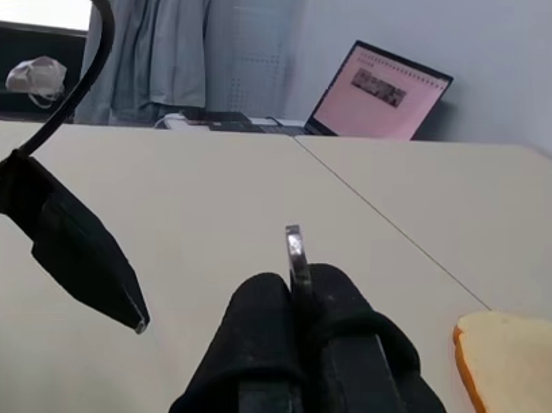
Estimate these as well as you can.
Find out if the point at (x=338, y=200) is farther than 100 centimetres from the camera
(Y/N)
N
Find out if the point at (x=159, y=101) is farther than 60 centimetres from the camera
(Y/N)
Y
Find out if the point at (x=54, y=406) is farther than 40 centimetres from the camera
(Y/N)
N
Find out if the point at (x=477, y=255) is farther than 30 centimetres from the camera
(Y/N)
Y
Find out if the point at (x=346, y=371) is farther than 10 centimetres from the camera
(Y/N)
N
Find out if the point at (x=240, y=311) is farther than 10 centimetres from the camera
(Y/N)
N
